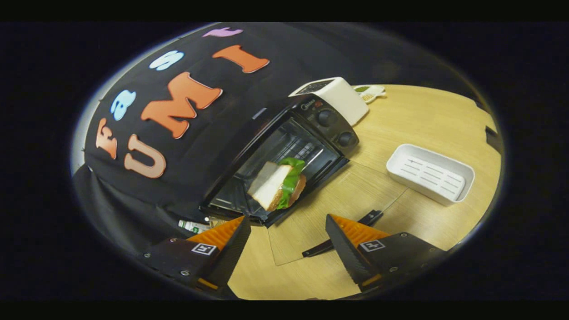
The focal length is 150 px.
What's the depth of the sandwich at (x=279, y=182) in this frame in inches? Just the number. 10.3
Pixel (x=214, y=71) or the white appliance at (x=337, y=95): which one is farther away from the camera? pixel (x=214, y=71)
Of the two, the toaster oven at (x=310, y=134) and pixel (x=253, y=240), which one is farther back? pixel (x=253, y=240)
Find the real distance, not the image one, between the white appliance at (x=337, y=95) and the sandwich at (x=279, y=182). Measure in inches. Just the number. 10.3
